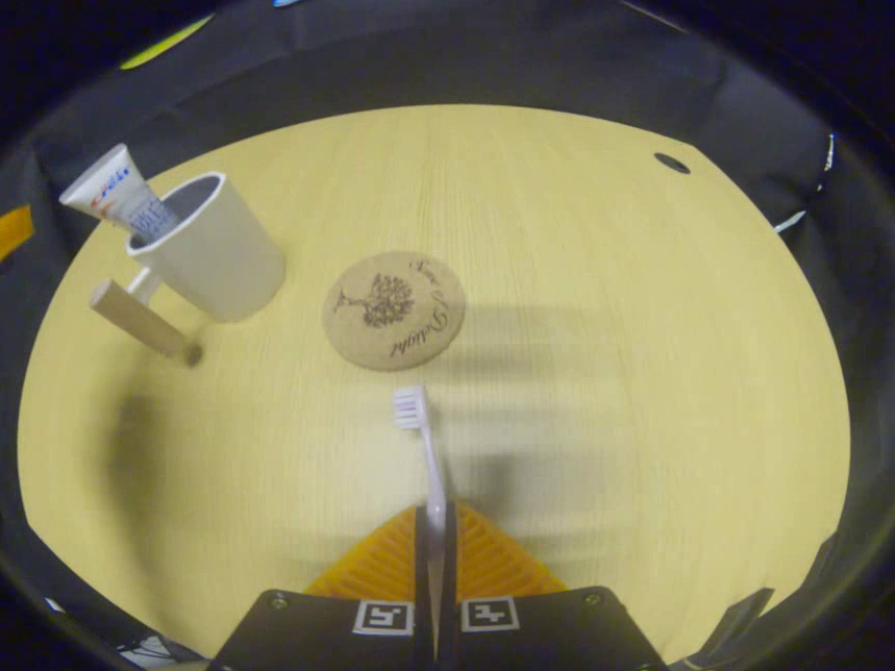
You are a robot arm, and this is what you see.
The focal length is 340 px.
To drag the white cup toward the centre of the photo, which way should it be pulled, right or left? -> Right
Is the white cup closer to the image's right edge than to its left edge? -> No
